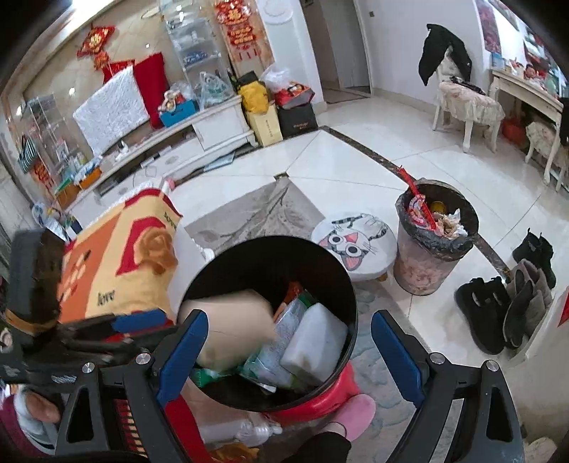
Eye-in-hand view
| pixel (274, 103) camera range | 148.0 centimetres |
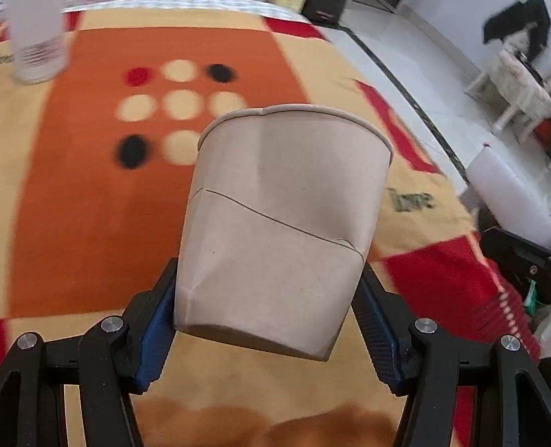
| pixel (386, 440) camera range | 15.3 centimetres |
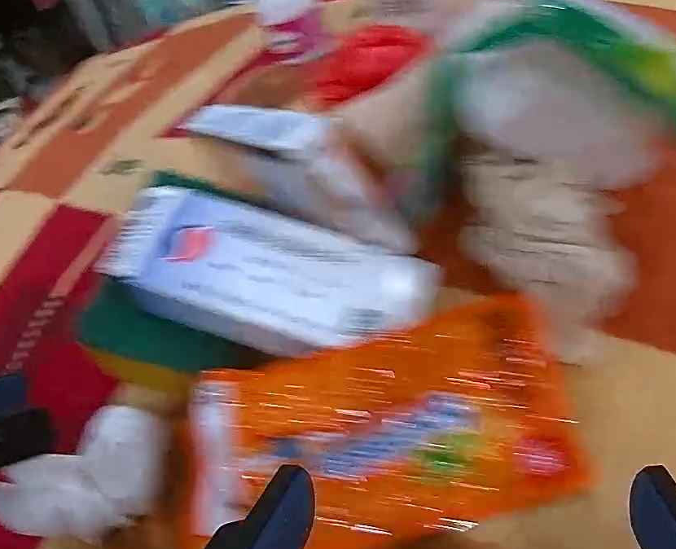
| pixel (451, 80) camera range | 16.2 centimetres |
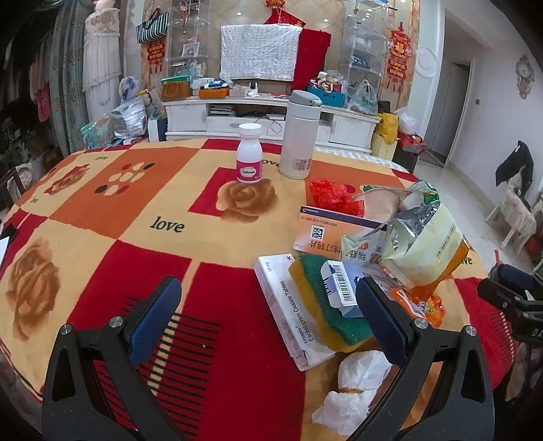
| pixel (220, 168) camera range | 42.8 centimetres |
